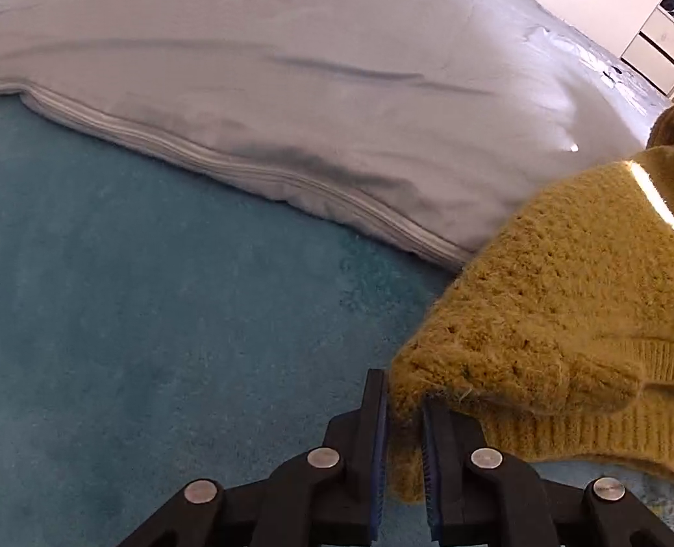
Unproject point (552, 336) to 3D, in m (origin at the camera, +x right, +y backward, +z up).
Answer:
(0.068, -0.115, -0.020)

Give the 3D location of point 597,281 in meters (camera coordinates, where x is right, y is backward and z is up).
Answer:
(0.103, -0.137, -0.003)

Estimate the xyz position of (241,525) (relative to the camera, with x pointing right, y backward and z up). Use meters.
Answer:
(-0.020, -0.065, -0.047)

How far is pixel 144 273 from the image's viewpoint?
0.16 m

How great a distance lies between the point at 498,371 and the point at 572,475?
8.8 cm

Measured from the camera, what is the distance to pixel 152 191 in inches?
7.11

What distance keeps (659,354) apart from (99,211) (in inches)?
10.10

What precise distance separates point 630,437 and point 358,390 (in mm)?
115

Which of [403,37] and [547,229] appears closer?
[547,229]

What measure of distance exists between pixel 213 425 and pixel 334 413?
4.4 centimetres

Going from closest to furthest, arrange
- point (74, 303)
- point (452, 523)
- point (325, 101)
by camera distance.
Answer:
point (452, 523) → point (74, 303) → point (325, 101)

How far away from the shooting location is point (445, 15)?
468mm

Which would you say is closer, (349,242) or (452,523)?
(452,523)

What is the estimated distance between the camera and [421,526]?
0.400 ft

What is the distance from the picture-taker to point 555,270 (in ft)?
0.46

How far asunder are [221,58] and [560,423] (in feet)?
0.92

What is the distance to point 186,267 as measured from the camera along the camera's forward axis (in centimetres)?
16.2

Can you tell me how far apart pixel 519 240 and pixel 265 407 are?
4.63 inches

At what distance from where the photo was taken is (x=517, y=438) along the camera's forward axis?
0.12m

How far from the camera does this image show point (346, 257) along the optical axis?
0.19 metres

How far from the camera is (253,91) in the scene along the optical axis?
0.23 meters

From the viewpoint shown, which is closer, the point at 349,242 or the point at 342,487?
the point at 342,487

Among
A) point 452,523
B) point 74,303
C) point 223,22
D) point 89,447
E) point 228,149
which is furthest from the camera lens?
point 223,22
